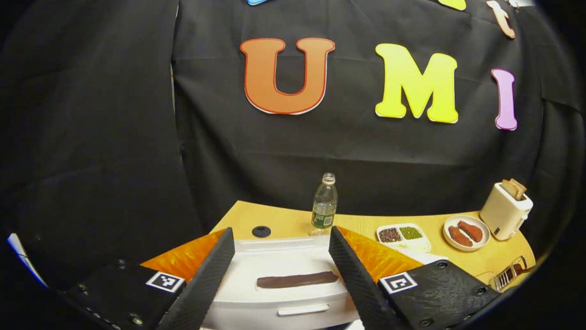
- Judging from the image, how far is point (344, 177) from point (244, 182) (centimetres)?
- 35.6 centimetres
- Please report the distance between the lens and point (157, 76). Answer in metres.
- 0.539 metres
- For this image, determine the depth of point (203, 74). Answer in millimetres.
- 605 millimetres
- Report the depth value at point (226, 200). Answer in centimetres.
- 79.7 centimetres
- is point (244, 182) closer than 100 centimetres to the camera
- yes
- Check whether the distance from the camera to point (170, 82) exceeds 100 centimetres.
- no
